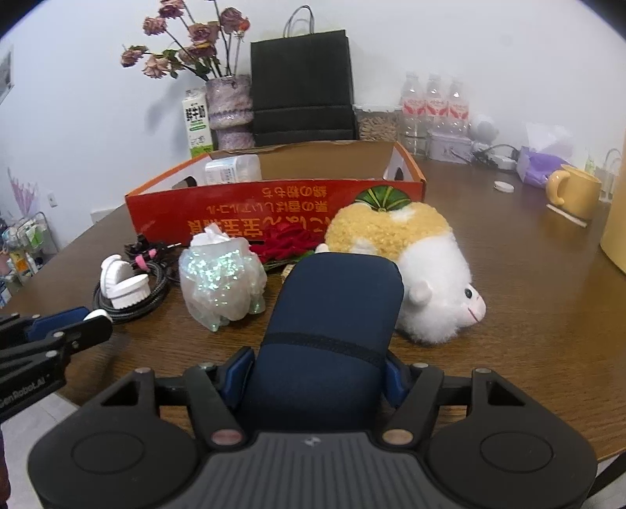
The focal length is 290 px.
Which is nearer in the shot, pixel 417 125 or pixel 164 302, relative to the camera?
pixel 164 302

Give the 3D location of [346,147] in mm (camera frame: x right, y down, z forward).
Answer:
(53, -219, 435)

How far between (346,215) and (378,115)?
52.8 cm

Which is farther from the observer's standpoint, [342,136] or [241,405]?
[342,136]

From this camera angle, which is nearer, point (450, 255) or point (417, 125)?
point (450, 255)

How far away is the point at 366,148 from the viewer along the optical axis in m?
0.432

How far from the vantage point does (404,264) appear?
0.188 metres

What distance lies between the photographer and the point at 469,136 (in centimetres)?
62.6

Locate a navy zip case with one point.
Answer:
(333, 333)

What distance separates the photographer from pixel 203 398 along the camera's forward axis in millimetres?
72

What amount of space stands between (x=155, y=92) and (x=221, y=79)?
0.369m

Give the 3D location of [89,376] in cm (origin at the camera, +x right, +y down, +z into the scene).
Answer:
(-17.6, 7.3, 16.9)

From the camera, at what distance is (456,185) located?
45.2 centimetres

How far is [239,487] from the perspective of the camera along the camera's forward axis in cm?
4.0

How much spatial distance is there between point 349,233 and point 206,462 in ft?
0.641

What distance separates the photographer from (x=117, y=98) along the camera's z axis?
756 millimetres

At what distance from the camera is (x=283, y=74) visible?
0.587 metres

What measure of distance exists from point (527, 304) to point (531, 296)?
1.4cm
